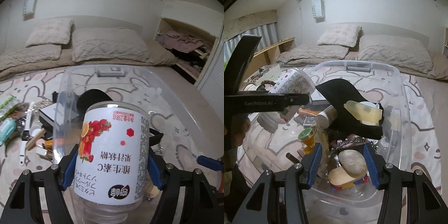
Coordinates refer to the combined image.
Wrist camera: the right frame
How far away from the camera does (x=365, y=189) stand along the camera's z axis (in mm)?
203

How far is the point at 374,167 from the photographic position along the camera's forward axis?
77 mm

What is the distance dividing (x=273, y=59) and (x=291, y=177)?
1459 millimetres

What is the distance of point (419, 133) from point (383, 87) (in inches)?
12.89

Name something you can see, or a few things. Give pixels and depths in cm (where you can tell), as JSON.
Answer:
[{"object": "jar", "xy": [293, 81], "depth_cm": 13.6}, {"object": "green-capped bottle", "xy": [306, 139], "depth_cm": 25.7}, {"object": "black pouch", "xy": [338, 96]}, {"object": "container", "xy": [402, 110], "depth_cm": 38.2}]

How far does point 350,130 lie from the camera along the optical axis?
0.884ft

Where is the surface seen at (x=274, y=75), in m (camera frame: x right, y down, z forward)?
(-0.546, -0.330, 0.793)

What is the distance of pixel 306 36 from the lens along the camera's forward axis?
108.7cm

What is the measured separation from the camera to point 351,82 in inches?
23.59

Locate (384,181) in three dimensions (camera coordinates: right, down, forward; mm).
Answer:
(34, 50, 59)

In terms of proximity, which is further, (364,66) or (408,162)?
(364,66)

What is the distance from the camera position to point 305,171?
0.229 ft

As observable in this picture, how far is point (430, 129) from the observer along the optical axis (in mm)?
280

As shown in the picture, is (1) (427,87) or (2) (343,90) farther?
(1) (427,87)

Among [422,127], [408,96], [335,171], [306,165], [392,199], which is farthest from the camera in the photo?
[408,96]

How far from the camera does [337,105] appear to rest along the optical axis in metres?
0.275

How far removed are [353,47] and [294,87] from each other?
946 mm

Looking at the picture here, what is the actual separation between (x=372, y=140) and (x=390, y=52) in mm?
780
